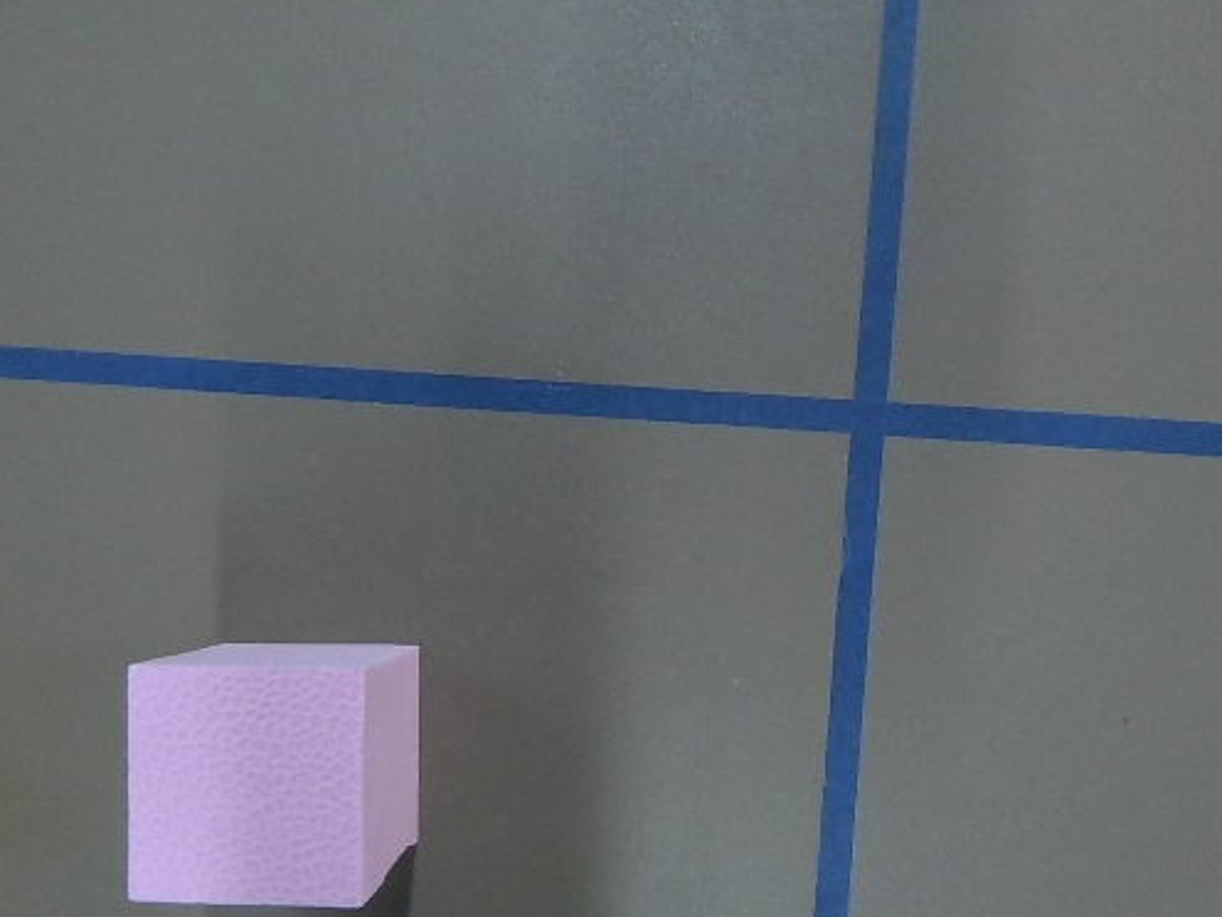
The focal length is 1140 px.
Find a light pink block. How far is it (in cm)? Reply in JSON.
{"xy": [274, 753], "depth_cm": 28.3}
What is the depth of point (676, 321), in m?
0.343
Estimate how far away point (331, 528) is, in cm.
34.9
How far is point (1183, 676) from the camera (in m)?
0.336
